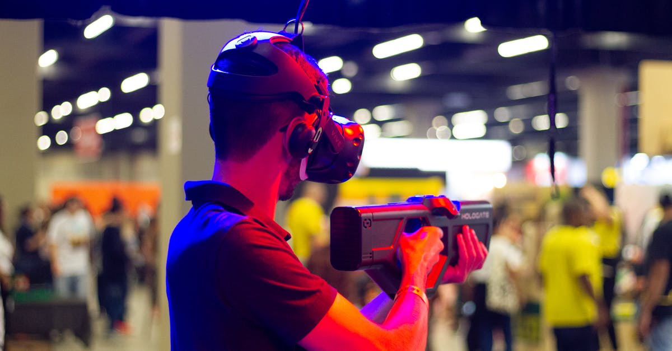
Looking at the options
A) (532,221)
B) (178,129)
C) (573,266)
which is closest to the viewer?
(178,129)

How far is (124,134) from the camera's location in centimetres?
2744

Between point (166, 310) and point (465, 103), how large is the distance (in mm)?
17306

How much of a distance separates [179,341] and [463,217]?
22.0 inches

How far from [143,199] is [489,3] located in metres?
18.4

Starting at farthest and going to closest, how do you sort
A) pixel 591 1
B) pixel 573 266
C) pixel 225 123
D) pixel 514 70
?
pixel 514 70 → pixel 573 266 → pixel 591 1 → pixel 225 123

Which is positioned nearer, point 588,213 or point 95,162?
point 588,213

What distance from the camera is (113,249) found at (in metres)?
9.24

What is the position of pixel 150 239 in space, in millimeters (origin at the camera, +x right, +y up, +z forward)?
(-2774, -965, 10898)

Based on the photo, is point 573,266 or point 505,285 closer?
point 573,266

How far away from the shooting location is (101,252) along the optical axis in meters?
9.85

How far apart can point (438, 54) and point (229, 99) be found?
479 inches

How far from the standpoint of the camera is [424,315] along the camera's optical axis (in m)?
1.16

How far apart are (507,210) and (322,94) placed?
710cm

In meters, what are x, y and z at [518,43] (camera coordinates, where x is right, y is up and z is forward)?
(3.02, 2.19, 12.02)

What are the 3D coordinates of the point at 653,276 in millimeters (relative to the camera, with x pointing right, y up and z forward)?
(2060, -658, 4723)

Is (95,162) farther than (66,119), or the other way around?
(95,162)

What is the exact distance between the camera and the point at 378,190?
11.4 m

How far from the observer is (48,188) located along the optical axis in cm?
2442

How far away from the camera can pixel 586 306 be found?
522 centimetres

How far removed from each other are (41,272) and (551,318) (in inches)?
198

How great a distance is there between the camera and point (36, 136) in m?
8.26

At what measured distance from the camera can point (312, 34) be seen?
9883 mm
